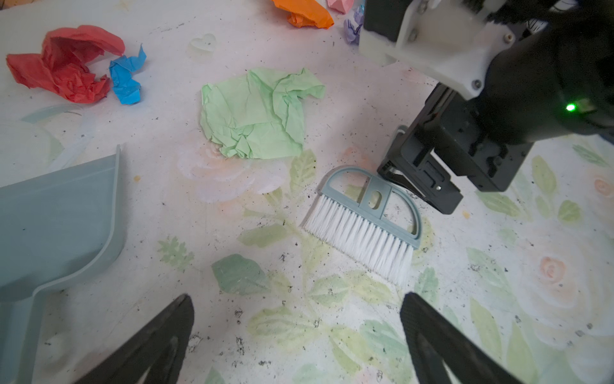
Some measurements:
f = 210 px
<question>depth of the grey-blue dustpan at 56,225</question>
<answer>7.5 inches</answer>
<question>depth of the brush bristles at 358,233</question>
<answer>8.5 inches</answer>
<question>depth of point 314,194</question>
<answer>8.9 inches</answer>
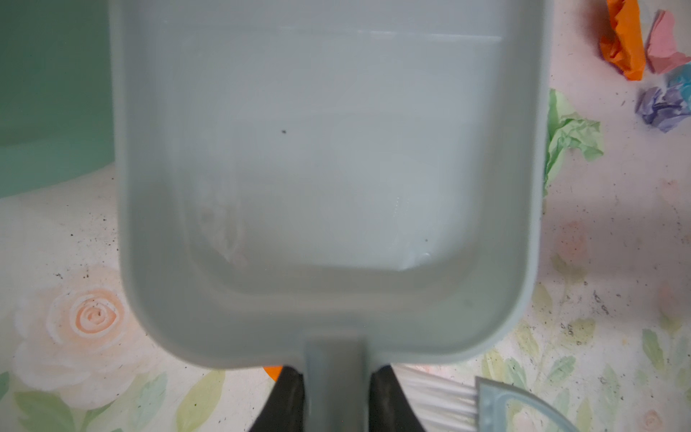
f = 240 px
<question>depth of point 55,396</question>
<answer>7.1 inches</answer>
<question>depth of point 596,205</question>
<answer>11.4 inches</answer>
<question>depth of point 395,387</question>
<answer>2.9 inches</answer>
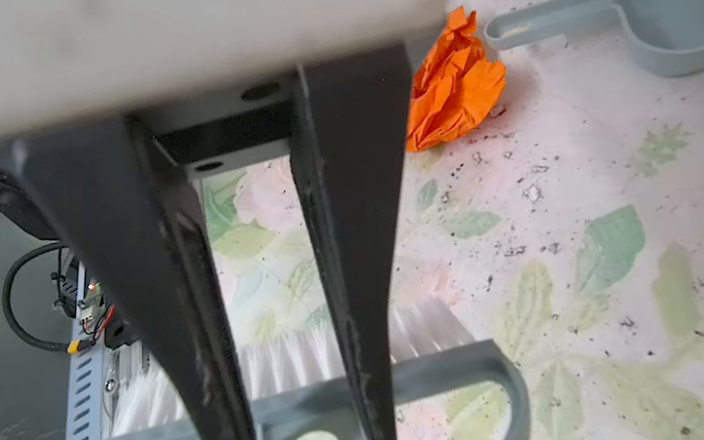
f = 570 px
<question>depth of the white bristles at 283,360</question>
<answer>6.2 inches</answer>
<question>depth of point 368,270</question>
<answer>4.2 inches</answer>
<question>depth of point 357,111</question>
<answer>3.9 inches</answer>
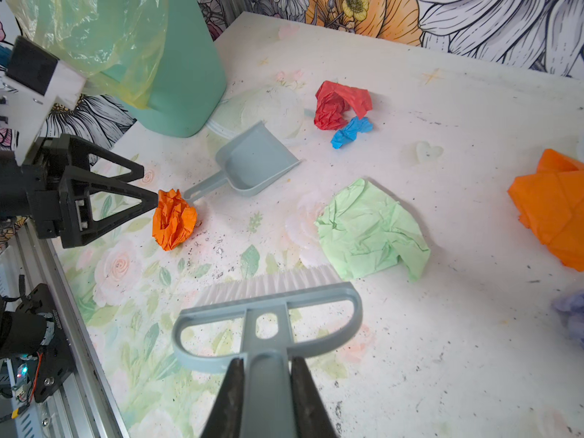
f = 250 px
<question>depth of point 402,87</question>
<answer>16.6 inches</answer>
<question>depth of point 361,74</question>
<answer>18.0 inches</answer>
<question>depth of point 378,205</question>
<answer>12.7 inches</answer>
